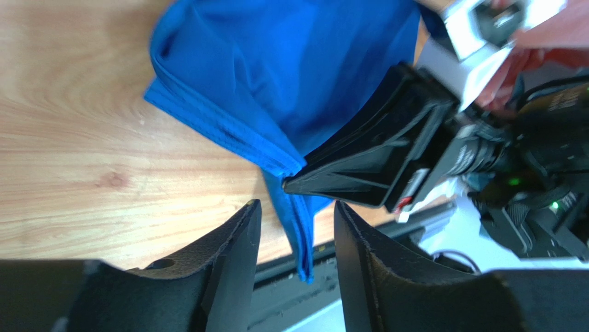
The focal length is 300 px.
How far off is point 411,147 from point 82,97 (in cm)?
19.3

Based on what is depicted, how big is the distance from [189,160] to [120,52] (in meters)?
0.079

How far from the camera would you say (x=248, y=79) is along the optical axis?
0.660 ft

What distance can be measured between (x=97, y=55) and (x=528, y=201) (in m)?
0.315

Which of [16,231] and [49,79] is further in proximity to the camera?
[16,231]

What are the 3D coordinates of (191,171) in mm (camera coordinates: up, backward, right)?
(-2, -211, -76)

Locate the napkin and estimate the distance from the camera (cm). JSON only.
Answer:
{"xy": [276, 76], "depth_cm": 21.6}

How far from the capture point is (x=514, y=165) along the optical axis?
0.246 m

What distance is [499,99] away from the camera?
1.518 ft

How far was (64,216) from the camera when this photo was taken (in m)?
0.170

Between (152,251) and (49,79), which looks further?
(152,251)

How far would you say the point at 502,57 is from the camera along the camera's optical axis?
0.173 m

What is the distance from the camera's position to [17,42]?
12.5 cm

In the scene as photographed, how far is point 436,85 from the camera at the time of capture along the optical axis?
205 millimetres

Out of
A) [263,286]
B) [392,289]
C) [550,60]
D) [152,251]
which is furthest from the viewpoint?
[550,60]

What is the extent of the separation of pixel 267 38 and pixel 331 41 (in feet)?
0.198

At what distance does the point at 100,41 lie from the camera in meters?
0.142

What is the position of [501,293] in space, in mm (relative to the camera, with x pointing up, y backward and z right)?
(-14, -34, 23)
